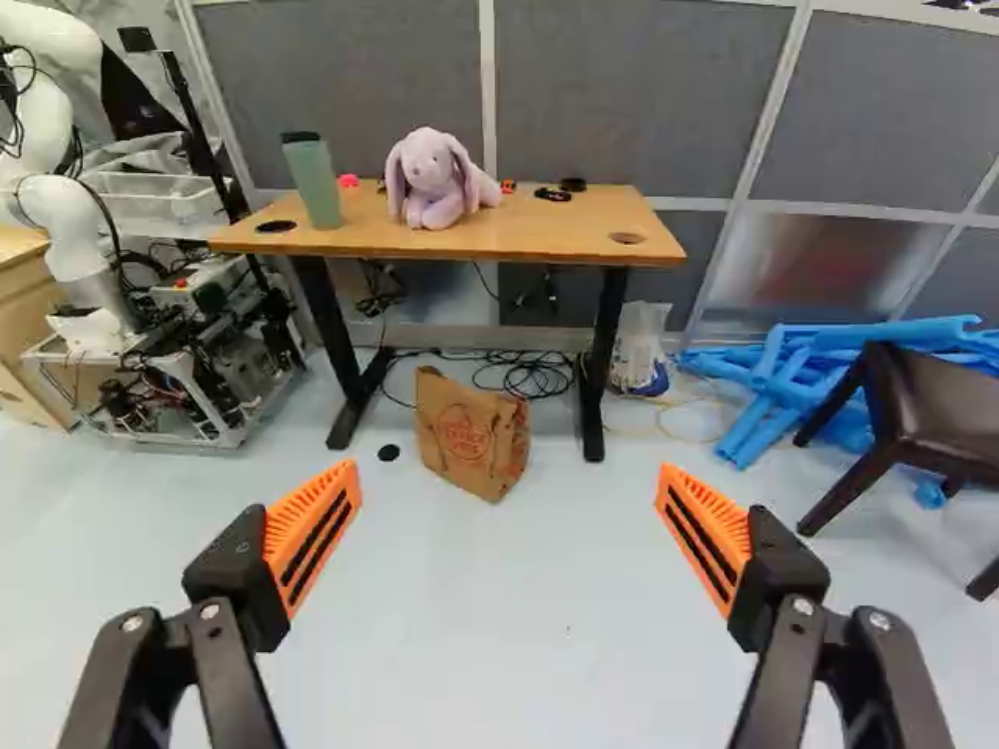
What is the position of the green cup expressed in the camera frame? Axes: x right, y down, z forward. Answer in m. (-0.423, -0.445, 0.777)
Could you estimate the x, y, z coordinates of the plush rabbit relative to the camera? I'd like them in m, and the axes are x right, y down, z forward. (-0.170, -0.460, 0.807)
